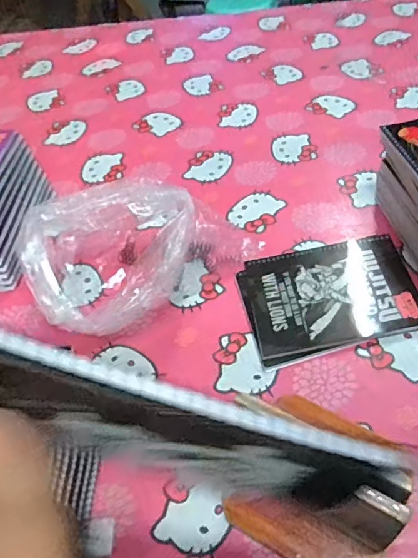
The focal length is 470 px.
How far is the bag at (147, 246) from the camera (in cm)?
57.5
